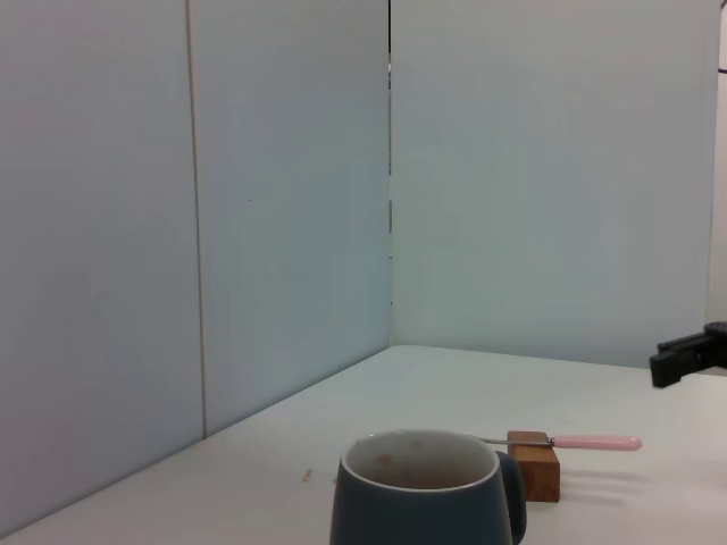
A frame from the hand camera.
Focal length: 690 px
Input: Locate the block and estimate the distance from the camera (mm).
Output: 534,464, 484mm
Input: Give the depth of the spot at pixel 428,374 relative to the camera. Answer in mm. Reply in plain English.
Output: Its depth is about 834mm.
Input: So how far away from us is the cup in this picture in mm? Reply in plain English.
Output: The cup sits about 304mm away.
